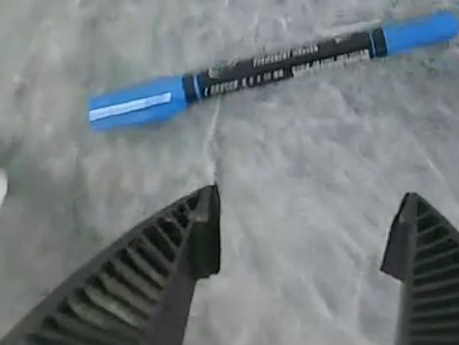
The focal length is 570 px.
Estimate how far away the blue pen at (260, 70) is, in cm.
22.1
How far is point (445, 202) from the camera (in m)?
0.206
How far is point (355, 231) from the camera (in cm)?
21.0
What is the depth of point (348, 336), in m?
0.206
